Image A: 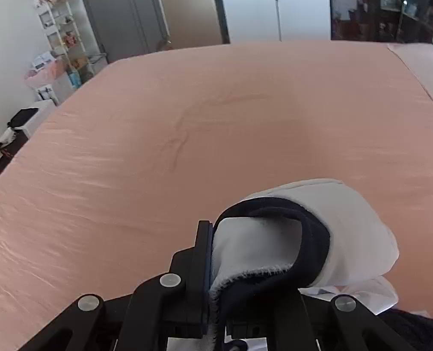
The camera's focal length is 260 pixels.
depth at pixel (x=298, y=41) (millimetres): 1070
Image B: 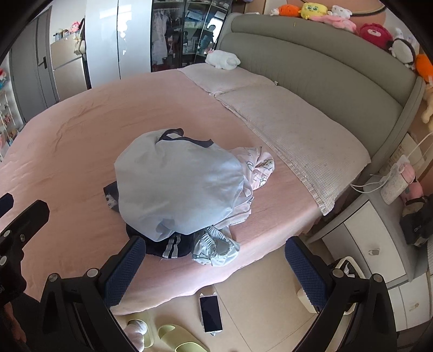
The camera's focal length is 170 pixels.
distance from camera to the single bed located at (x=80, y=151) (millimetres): 425
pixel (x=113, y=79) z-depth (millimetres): 1391
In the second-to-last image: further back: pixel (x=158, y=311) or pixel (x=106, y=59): pixel (x=106, y=59)
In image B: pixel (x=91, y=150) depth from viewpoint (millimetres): 430
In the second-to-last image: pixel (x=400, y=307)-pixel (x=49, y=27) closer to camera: pixel (x=400, y=307)
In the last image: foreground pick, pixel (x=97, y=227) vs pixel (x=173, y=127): pixel (x=97, y=227)
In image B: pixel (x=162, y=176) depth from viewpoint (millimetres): 269
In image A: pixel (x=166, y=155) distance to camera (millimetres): 630
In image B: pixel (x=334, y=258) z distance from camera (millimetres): 587
